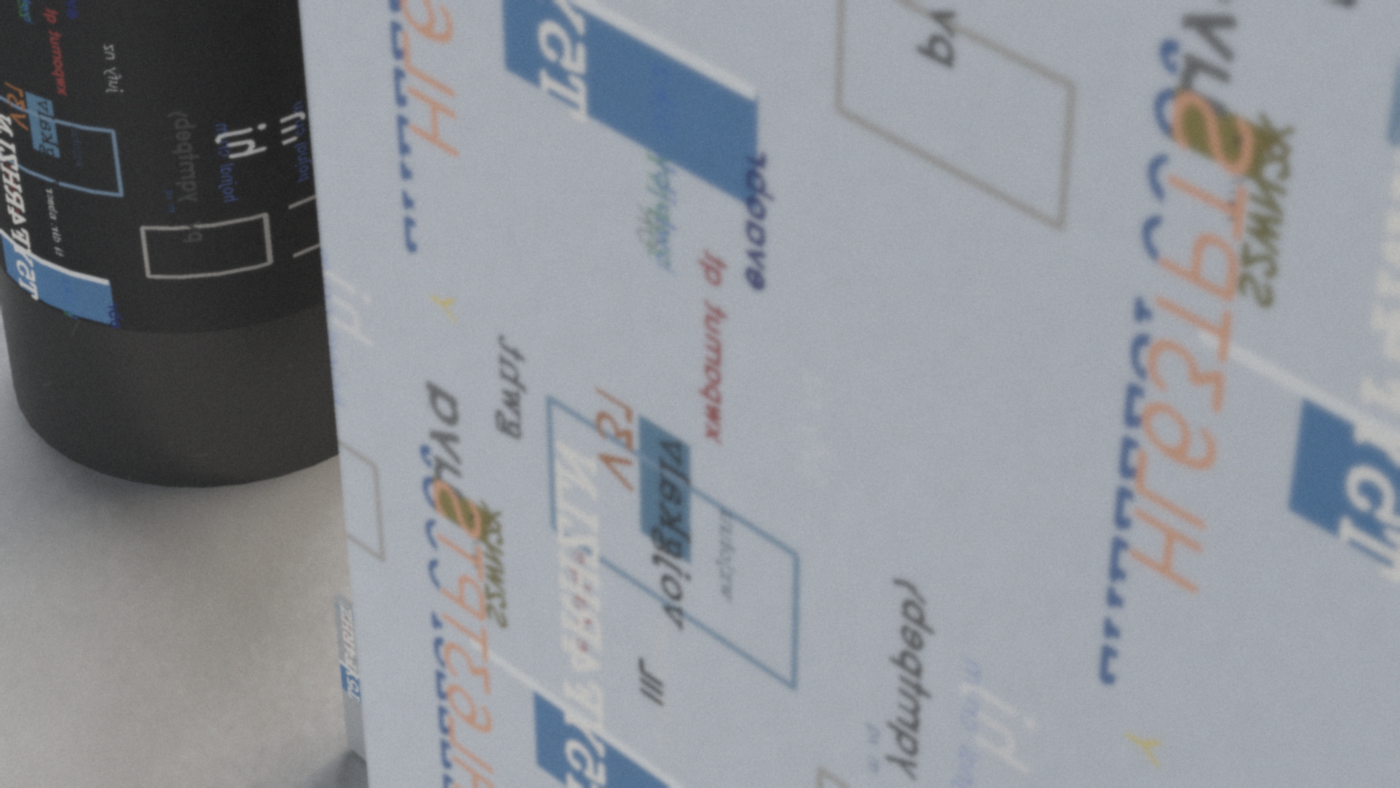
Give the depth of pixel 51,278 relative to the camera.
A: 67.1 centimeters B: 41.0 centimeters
A
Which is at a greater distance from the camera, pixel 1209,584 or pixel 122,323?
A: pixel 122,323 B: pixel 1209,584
A
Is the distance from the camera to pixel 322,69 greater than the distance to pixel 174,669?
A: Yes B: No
B
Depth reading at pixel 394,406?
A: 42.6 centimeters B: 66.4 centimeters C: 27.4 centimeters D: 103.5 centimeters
A
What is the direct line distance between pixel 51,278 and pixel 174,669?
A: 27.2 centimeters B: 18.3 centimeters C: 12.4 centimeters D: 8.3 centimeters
D
